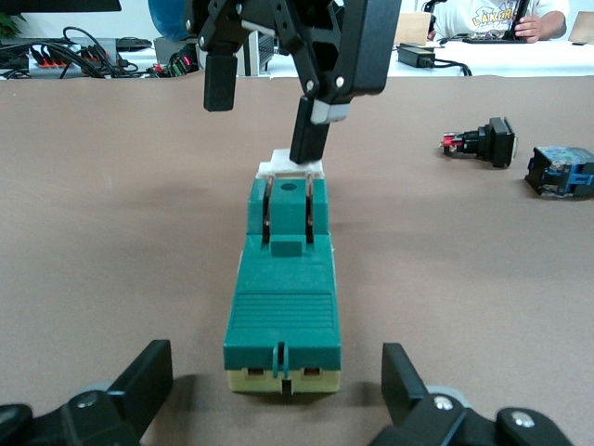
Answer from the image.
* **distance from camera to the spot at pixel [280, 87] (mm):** 598
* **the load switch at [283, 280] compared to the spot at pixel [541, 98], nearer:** load switch at [283, 280]
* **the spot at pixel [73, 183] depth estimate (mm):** 302
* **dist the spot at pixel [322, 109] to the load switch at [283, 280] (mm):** 97
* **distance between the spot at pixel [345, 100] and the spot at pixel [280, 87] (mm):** 442
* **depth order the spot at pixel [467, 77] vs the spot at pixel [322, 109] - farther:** spot at pixel [467, 77]
